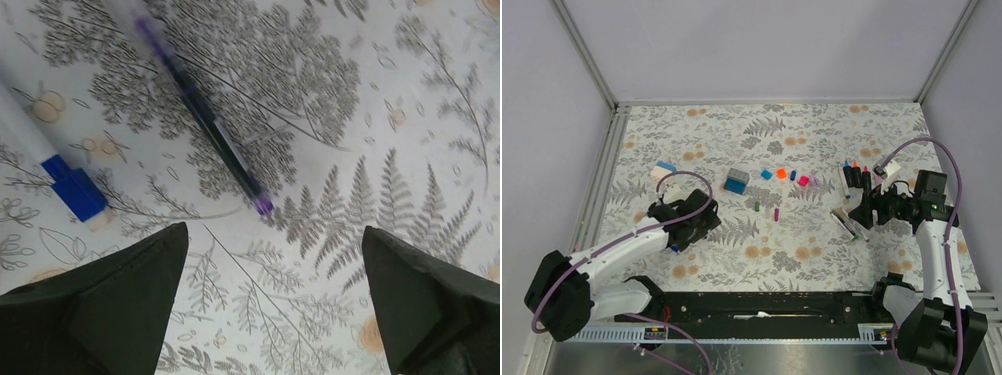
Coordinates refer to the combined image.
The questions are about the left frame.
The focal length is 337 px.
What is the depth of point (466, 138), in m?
0.209
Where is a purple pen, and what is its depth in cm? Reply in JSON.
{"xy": [201, 118], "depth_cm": 16.5}
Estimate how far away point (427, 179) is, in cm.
21.3
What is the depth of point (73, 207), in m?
0.160
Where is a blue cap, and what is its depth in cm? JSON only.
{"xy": [74, 194], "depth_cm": 15.8}
